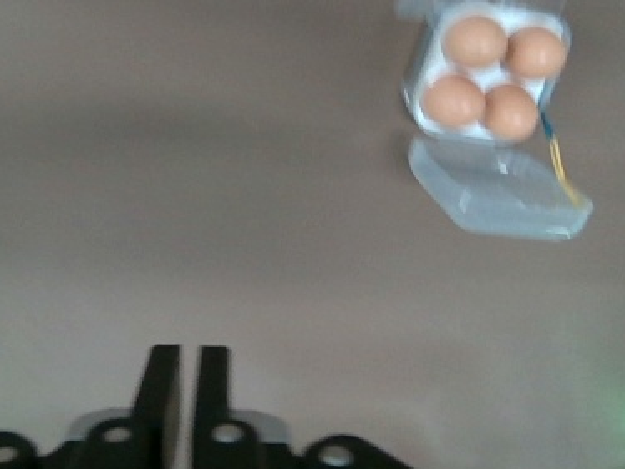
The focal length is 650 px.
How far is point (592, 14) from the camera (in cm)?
49.9
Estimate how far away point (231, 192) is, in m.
0.533
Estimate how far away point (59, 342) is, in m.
0.582
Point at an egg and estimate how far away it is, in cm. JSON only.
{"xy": [453, 100], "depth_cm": 45.7}
